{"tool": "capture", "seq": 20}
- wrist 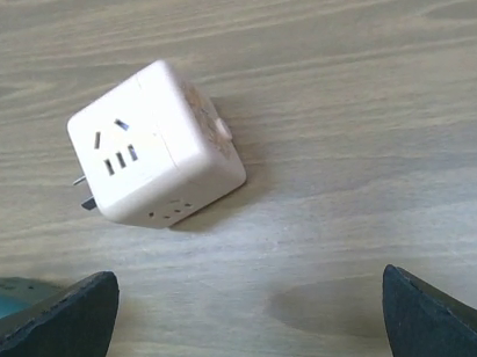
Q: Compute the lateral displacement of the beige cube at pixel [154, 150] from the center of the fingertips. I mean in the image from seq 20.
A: 4.1 centimeters left
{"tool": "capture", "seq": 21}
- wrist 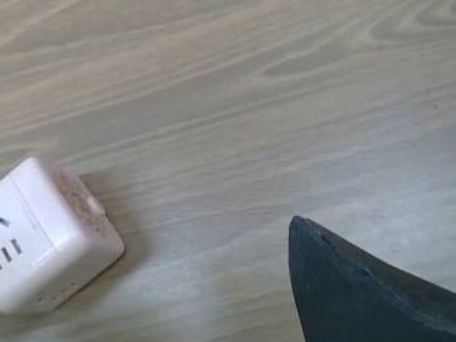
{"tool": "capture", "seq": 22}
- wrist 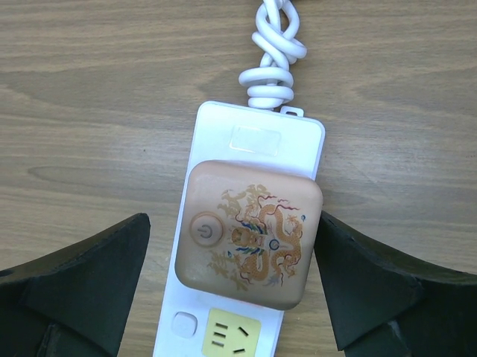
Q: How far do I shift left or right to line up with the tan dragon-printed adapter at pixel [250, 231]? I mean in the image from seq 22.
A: 0.9 centimeters right
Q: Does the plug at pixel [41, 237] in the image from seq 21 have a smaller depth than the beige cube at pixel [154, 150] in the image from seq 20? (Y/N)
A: N
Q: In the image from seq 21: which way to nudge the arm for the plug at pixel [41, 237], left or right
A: Left
